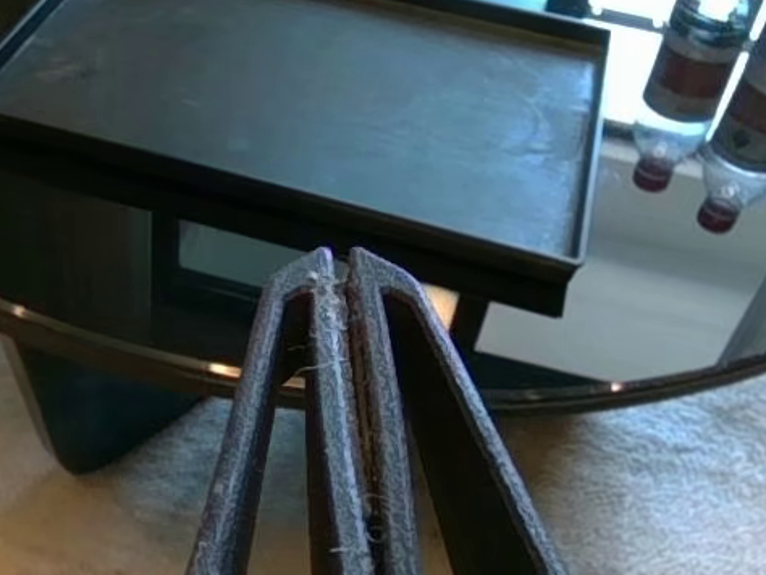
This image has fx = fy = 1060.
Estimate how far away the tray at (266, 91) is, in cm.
65.5
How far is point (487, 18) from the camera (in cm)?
71.8
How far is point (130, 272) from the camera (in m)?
0.538
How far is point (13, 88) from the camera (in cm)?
63.0
